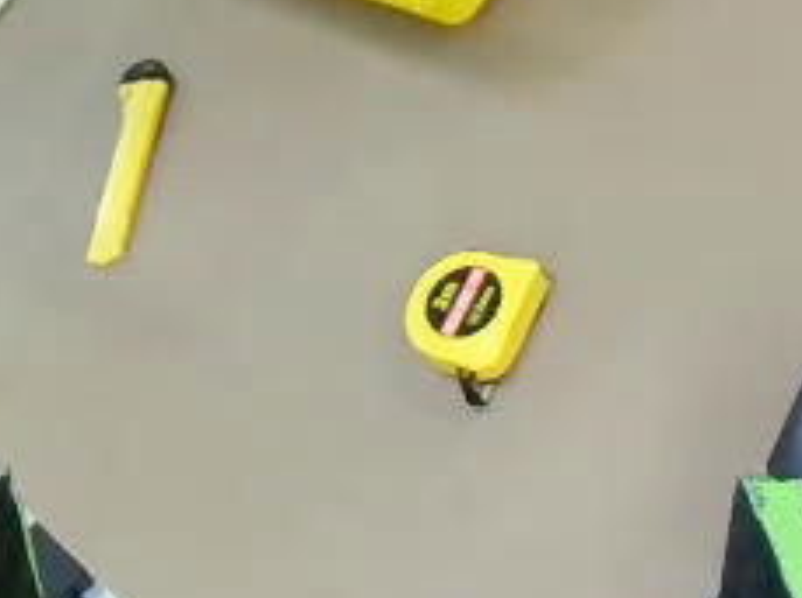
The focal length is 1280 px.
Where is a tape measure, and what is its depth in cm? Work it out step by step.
Location: (471, 312)
Endpoints: (445, 371), (497, 256)
Apparent size = √((497 - 445)² + (371 - 256)²) = 126 px
True size ≈ 5.9 cm
Distance from the camera = focal length · true size / apparent size = 1280 · 5.9 / 126 = 59.9 cm
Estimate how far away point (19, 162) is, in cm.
90.8
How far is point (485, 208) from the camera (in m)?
0.674
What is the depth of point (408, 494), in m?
0.596
